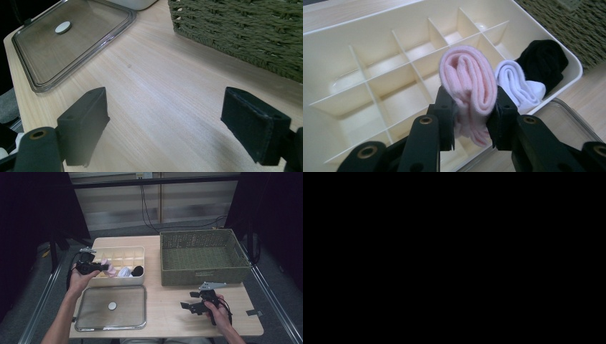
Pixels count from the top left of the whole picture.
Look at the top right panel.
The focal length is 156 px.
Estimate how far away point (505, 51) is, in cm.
28.1
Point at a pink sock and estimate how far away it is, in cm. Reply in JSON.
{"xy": [471, 86], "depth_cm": 8.7}
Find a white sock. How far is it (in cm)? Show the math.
Pixel: (514, 83)
Edge pixels: (502, 60), (536, 105)
Span in the image = sqrt((536 - 502)^2 + (105 - 60)^2) = 56 px
Real span: about 6.0 cm
Distance = focal length * real span / span in the image = 156 * 6.0 / 56 = 16.7 cm
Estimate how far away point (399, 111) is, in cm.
21.4
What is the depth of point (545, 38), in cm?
21.0
